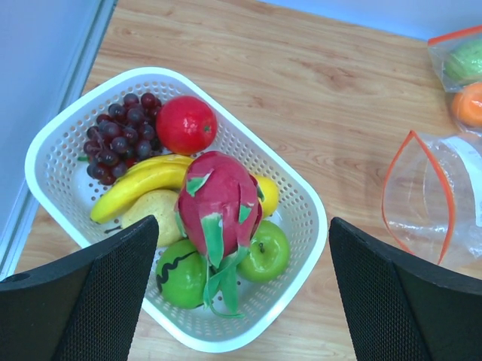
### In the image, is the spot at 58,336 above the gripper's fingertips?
no

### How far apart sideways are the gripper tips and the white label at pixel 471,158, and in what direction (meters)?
right: 0.281 meters

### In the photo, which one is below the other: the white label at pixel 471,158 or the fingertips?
the fingertips

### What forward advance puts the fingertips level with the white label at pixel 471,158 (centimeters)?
about 17.9 centimeters

